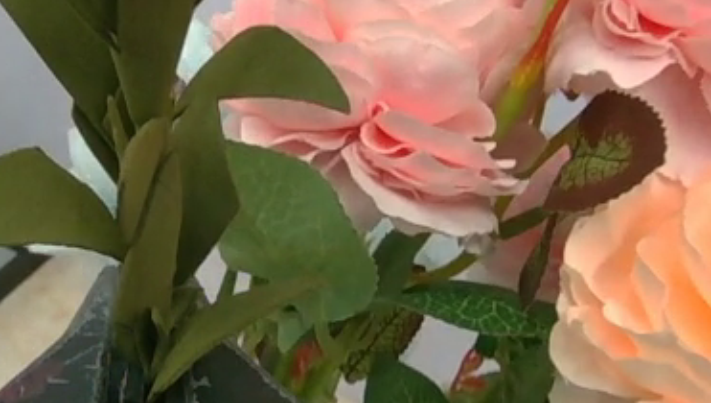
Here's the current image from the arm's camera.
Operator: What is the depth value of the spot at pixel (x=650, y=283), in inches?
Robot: 5.0 inches
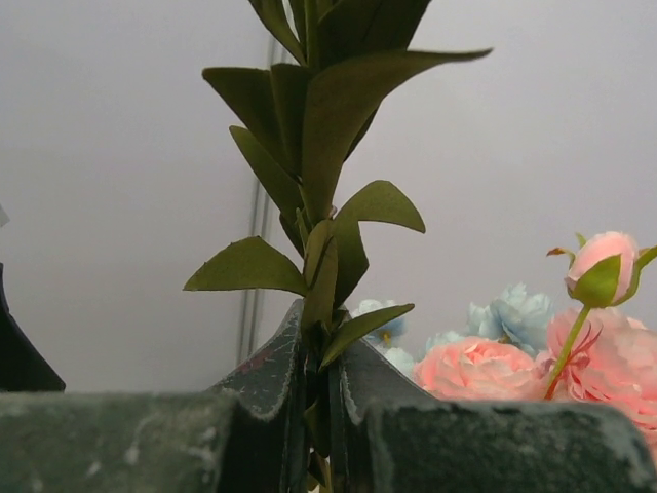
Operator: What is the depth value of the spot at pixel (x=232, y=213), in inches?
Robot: 32.8 inches
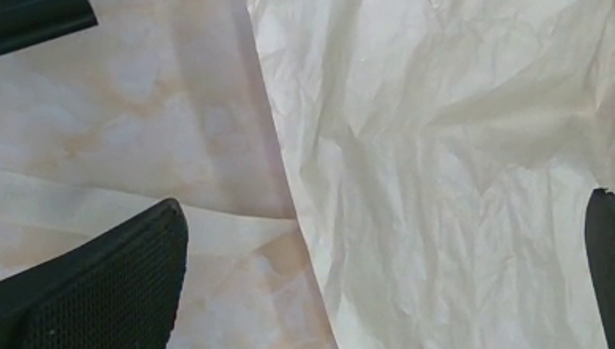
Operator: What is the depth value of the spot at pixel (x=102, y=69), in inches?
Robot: 15.2 inches
